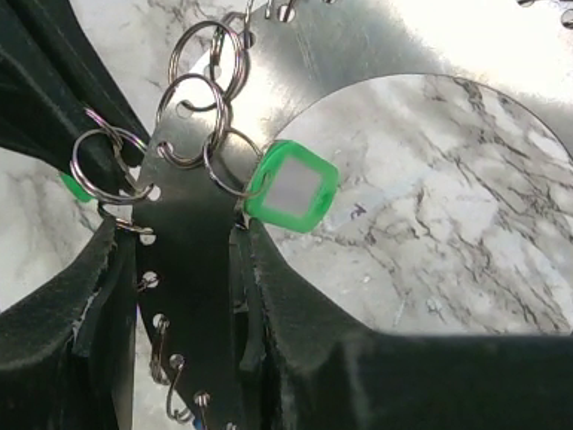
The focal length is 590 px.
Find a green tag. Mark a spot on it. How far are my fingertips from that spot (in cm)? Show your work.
Where the fingertips would meet: at (194, 232), depth ≈ 14.9 cm
Green tag: at (296, 180), depth ≈ 15.3 cm
Ahead = object depth − fingertip depth = 15.3 − 14.9 = 0.4 cm
Right of the fingertips ≈ 2.7 cm
Down from the fingertips ≈ -1.3 cm
Total distance = √(ahead² + right² + down²) = √(0.4² + 2.7² + (-1.3)²) = 3.0 cm
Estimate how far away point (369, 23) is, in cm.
13.8
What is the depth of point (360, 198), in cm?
32.6
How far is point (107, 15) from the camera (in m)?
0.427
